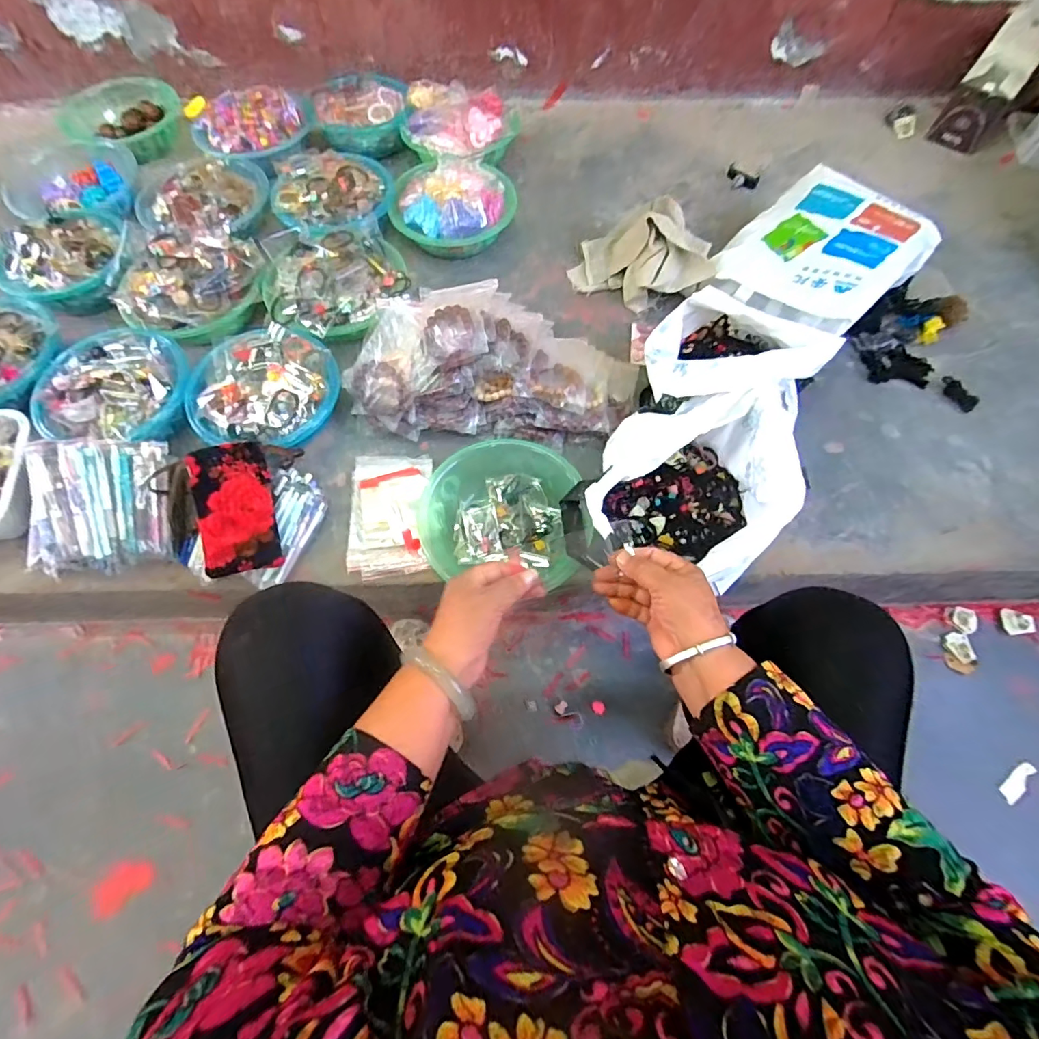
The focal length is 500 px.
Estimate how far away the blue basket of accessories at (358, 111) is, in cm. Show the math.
Opposite edges: (312, 116), (406, 116)
Real size ≈ 20.0 cm
Size in the image = 406 - 312 = 94 px
Distance from the camera = focal length × real size / size in the image = 500 × 20.0 / 94 = 106.4 cm
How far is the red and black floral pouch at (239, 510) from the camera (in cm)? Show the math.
Opposite edges: (223, 444), (246, 571)
Real size ≈ 17.4 cm
Size in the image = √((246 - 223)² + (571 - 444)²) = 129 px
Distance from the camera = focal length × real size / size in the image = 500 × 17.4 / 129 = 67.4 cm
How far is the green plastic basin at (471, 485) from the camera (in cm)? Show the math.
Opposite edges: (429, 481), (581, 481)
Real size ≈ 22.0 cm
Size in the image = 581 - 429 = 152 px
Distance from the camera = focal length × real size / size in the image = 500 × 22.0 / 152 = 72.4 cm
